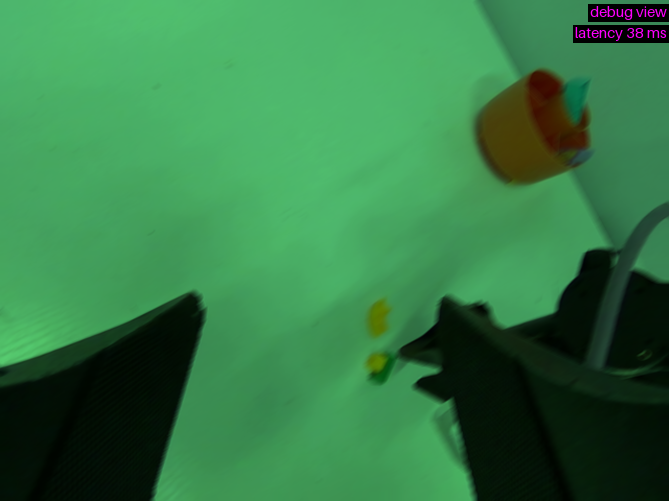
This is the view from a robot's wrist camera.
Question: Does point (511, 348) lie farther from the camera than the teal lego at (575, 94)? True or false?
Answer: False

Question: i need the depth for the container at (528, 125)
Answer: About 52.9cm

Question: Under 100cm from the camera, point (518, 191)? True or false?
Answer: True

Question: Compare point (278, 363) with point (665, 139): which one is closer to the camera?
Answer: Point (278, 363)

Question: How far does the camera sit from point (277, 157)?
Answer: About 42.5cm

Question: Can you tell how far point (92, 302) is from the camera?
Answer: About 31.1cm

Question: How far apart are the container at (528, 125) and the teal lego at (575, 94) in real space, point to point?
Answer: About 7.2cm

